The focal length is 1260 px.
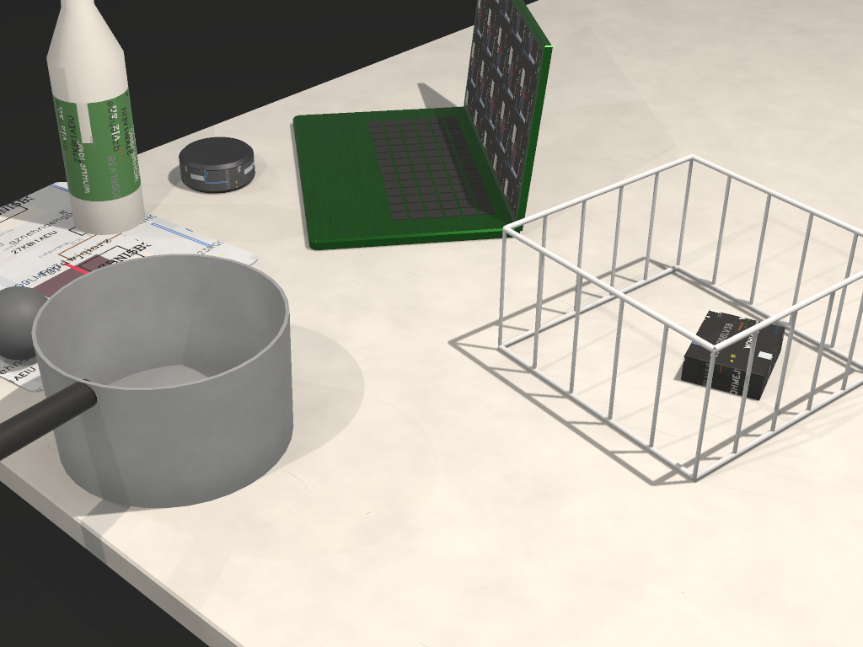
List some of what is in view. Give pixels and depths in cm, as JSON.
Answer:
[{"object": "box", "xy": [733, 355], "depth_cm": 110.8}, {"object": "laptop", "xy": [433, 150], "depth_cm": 149.5}]

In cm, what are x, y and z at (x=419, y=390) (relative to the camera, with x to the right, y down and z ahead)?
(-1.1, 5.9, 110.7)

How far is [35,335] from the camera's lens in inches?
38.12

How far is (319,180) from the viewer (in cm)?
142.8

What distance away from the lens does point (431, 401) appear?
1.093 meters

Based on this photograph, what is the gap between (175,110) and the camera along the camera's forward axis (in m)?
3.353

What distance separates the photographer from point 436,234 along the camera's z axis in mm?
1325

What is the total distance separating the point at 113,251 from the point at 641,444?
59.9 centimetres

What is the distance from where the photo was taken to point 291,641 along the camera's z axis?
85.9cm

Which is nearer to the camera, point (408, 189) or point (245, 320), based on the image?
point (245, 320)

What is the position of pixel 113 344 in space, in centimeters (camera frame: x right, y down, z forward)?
(-27.7, 1.8, 109.2)

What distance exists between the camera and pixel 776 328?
1145 millimetres

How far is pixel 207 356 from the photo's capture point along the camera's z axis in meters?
1.127

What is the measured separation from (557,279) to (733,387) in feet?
0.787

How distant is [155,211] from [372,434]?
472mm

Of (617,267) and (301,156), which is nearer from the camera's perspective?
(617,267)

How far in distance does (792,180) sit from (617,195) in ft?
0.700

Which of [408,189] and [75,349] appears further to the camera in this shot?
[408,189]
